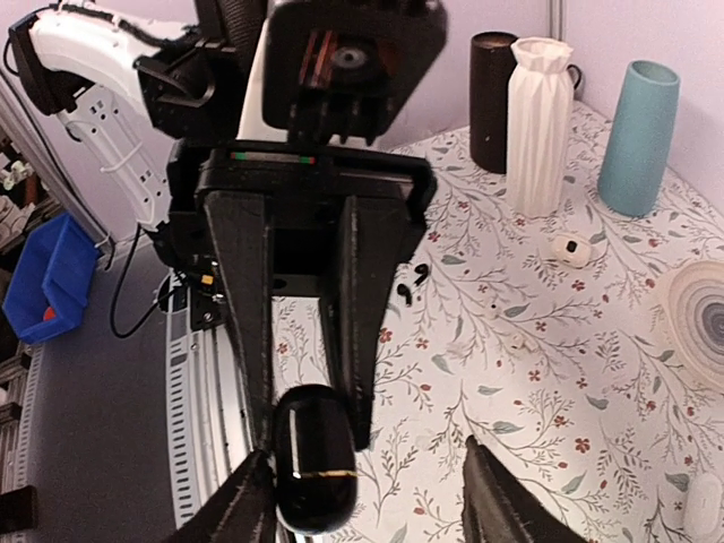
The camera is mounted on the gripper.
[INFO] foreground pick, point <154, 421> vs point <240, 524>: Point <240, 524>.
[INFO] camera depth of point <61, 319>: 52.8 cm.
[INFO] direct distance point <61, 319>–point <240, 524>: 68.1 cm.
